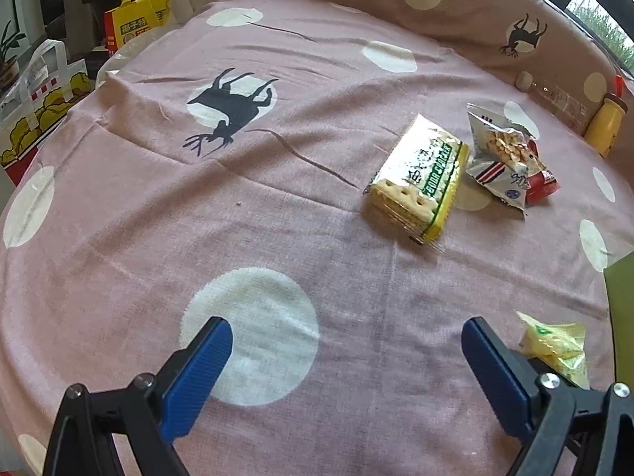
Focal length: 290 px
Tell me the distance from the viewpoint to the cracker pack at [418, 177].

About 18.5 centimetres from the camera.

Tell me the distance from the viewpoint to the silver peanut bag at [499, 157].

About 19.7 centimetres from the camera.

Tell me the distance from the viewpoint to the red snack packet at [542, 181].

About 23.4 centimetres from the camera.

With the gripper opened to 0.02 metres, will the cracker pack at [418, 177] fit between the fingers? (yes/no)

No

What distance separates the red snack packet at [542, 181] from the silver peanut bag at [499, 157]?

8.2 centimetres or so.

